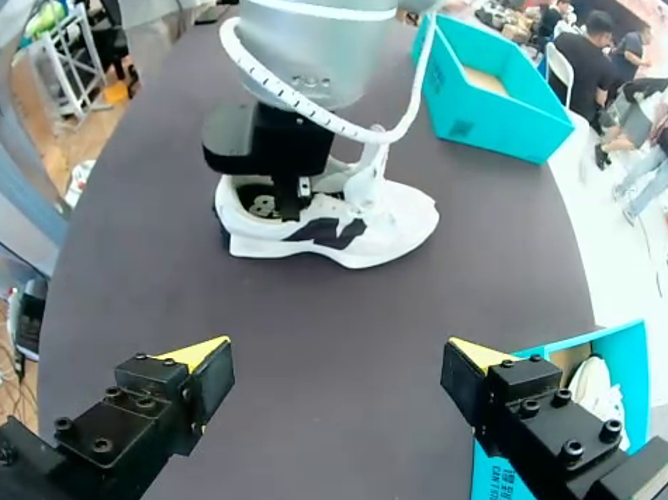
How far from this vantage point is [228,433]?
0.285 meters

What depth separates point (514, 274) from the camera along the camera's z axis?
1.393ft

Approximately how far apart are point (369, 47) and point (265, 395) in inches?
13.79

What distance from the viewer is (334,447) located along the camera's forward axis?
0.296 metres

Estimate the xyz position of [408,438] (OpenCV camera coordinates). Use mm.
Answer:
(92, 239, 309)

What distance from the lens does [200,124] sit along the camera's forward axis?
0.458 meters

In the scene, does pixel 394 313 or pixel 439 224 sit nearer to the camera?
pixel 394 313

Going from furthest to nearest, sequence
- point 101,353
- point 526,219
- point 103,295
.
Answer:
point 526,219 > point 103,295 > point 101,353

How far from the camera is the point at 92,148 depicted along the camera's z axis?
1.270 metres

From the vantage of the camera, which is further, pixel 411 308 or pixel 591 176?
pixel 591 176

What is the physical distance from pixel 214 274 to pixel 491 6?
501.3cm

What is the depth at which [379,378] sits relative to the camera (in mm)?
339

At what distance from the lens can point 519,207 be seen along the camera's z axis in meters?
0.487

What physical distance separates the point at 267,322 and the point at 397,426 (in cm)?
20.7

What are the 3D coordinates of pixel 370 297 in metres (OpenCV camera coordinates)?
(0.047, 0.061, 0.379)

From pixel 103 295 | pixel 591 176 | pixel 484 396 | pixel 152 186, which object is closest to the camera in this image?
pixel 484 396

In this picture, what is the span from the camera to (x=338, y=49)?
0.136 m

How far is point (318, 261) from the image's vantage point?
38.9 centimetres

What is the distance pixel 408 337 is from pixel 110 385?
0.403 meters

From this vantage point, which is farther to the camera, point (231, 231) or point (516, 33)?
point (516, 33)

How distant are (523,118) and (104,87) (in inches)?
97.35

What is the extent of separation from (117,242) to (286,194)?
0.962 ft

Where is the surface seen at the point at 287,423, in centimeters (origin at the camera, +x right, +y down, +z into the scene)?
(-5.5, 20.4, 30.2)
